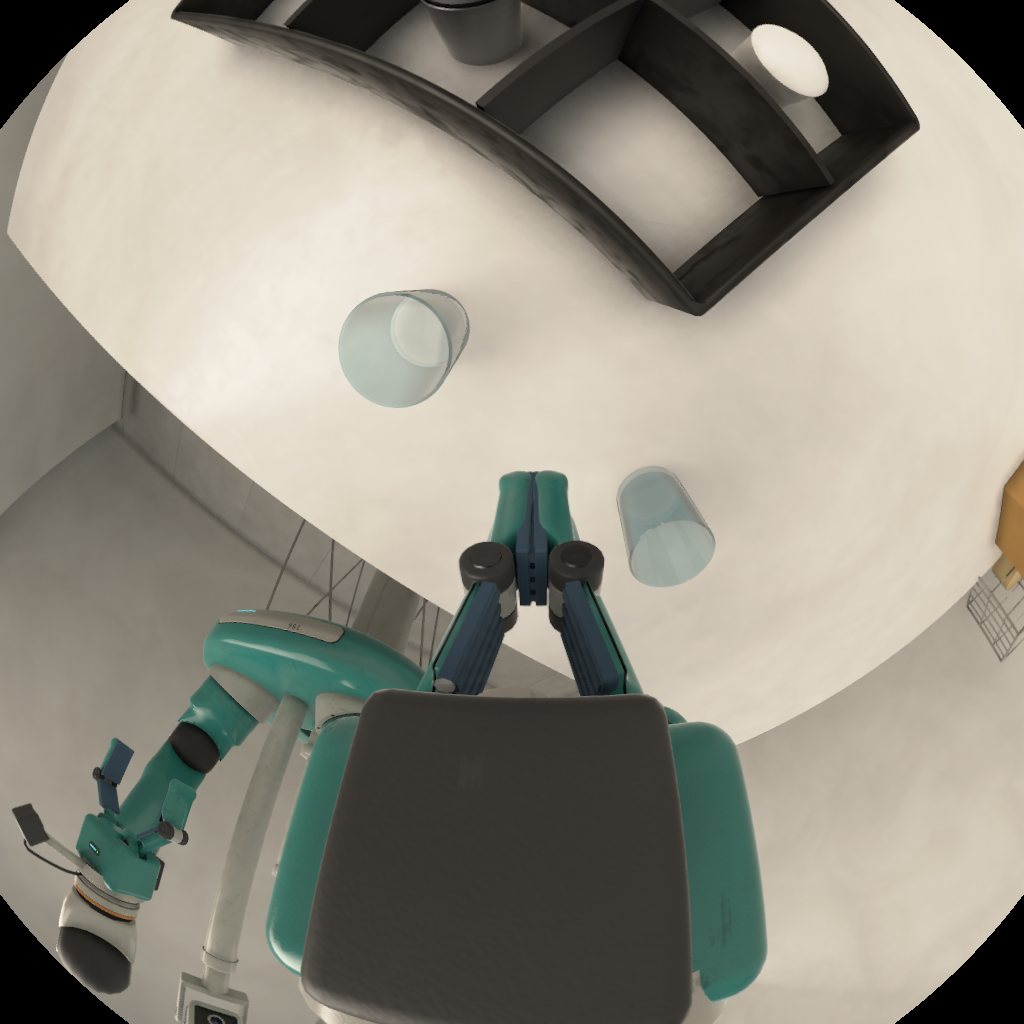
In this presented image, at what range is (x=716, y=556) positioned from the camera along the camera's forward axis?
1.360 ft

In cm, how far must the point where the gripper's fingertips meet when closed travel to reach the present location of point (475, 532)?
28.1

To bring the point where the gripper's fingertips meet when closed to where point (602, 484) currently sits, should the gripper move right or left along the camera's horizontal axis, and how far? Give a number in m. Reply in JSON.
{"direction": "right", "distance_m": 0.081}

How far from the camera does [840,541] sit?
1.281 feet

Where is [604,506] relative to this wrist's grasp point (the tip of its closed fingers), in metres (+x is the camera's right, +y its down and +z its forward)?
(0.086, -0.008, 0.247)

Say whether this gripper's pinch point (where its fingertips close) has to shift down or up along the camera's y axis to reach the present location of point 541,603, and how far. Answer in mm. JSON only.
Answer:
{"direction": "down", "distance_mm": 26}

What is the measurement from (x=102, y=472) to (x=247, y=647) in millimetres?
1667

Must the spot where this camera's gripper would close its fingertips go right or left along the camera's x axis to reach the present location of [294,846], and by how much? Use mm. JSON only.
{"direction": "left", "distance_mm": 39}

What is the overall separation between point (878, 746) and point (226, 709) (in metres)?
1.839

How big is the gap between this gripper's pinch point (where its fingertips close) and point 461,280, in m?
0.232

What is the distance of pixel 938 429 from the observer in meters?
0.274

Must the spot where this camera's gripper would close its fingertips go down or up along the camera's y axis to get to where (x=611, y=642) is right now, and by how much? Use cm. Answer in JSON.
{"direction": "down", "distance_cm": 2.6}

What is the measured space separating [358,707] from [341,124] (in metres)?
0.696

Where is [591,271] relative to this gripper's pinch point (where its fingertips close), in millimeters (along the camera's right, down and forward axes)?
(54, -190, 119)

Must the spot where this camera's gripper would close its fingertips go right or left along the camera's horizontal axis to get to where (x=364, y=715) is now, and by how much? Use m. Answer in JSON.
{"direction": "left", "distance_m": 0.023}

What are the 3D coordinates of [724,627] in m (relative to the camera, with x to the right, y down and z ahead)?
(0.315, 0.171, 0.494)

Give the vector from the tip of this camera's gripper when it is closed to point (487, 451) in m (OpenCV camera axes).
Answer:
(-0.031, -0.059, 0.219)

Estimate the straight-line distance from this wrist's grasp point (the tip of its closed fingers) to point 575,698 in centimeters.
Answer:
10.3

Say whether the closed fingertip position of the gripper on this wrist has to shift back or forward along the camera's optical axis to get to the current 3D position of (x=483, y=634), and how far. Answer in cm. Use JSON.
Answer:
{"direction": "back", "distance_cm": 4.8}

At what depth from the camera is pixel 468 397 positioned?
1.067 feet
